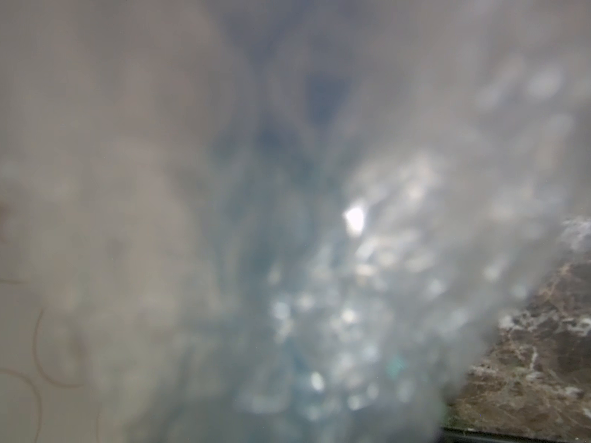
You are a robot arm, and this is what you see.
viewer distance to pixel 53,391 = 19.6 centimetres
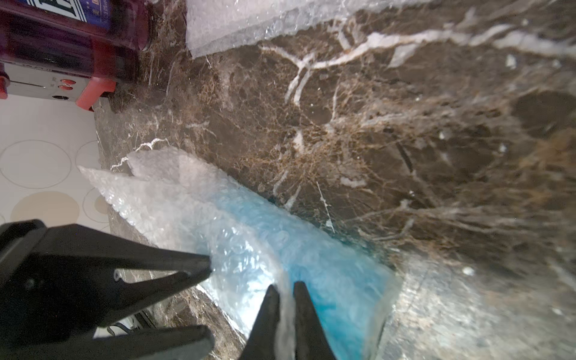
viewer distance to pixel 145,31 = 25.2 centimetres
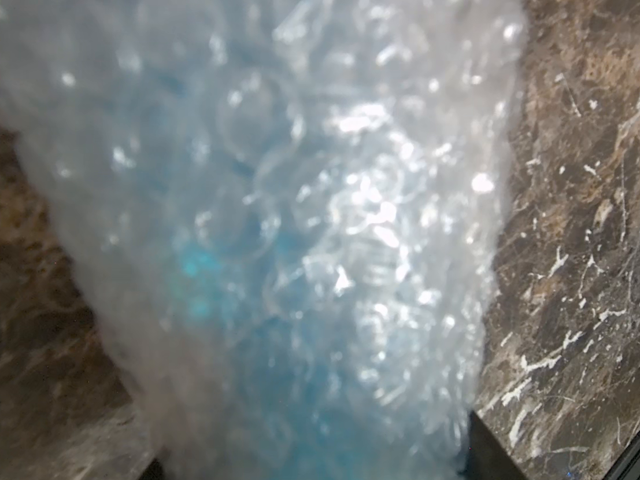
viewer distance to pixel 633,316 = 22.9 centimetres
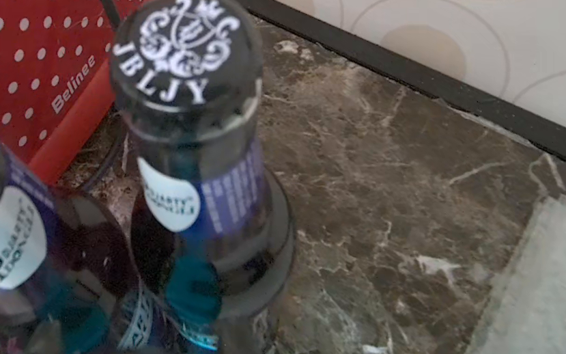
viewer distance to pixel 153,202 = 10.7 centimetres
